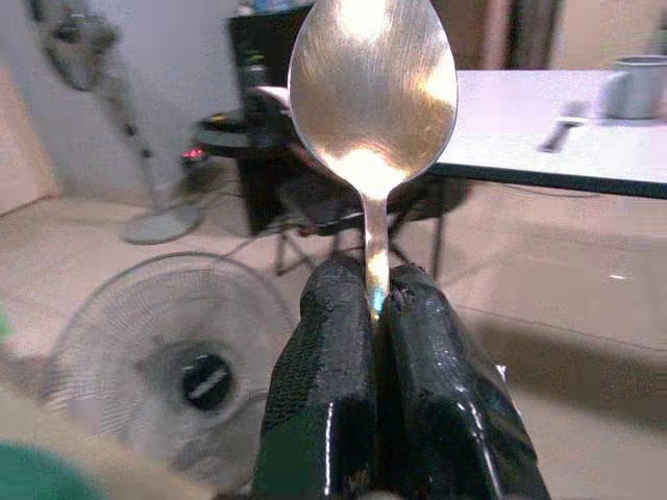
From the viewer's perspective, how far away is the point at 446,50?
11.6cm

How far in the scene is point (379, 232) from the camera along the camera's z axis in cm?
10.4

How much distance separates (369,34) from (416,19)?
15 mm

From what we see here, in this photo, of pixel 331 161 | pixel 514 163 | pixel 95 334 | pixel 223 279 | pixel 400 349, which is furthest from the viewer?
pixel 223 279

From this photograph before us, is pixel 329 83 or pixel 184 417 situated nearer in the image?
pixel 329 83

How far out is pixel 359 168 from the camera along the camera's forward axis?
110mm

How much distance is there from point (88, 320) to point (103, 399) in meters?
0.132

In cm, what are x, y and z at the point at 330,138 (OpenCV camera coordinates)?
(-0.1, -2.9, 11.1)

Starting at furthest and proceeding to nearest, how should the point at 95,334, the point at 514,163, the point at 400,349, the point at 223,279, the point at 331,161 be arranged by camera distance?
the point at 223,279 > the point at 95,334 > the point at 514,163 > the point at 331,161 > the point at 400,349

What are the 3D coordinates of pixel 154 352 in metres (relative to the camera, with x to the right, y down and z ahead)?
(-0.323, 0.180, 0.755)

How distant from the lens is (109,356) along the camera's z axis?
2.296 feet

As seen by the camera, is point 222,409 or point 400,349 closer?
point 400,349

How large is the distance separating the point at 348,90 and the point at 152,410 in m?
0.741

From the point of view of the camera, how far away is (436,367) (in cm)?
6.1

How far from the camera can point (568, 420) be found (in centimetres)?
95.2

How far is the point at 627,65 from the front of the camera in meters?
0.640

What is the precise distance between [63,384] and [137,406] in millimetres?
119

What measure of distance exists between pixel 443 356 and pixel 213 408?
2.480ft

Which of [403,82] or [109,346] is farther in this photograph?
[109,346]

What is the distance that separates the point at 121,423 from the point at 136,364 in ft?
0.317

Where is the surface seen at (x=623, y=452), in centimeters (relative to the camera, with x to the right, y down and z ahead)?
(60.3, 42.2, 88.8)

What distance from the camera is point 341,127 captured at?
11.1cm

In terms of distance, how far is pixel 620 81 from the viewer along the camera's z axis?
65.0cm
